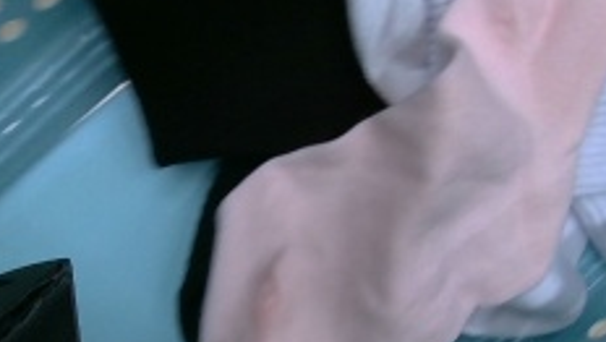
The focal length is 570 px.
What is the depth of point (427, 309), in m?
0.172
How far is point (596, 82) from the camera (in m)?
0.162
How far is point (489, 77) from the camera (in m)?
0.156
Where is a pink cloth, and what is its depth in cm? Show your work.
Location: (390, 231)
Edges: (361, 122), (514, 294)
Apparent span = √((514 - 361)² + (294 - 122)²) = 230 px
Actual span ≈ 7.3 cm
Depth = focal length × actual span / apparent span = 570 × 7.3 / 230 = 18.1 cm
